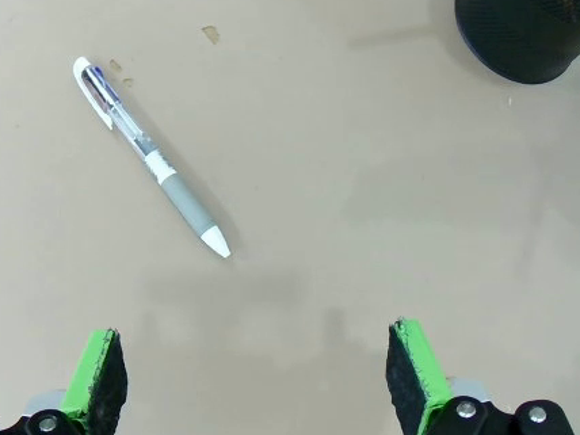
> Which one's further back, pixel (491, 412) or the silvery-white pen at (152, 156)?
silvery-white pen at (152, 156)
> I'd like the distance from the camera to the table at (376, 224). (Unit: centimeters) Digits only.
24.6
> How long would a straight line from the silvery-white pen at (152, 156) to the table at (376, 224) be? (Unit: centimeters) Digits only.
11.9
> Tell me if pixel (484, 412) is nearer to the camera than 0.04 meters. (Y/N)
N
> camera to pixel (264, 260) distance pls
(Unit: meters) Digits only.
0.247
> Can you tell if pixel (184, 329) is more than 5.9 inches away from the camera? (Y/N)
Y
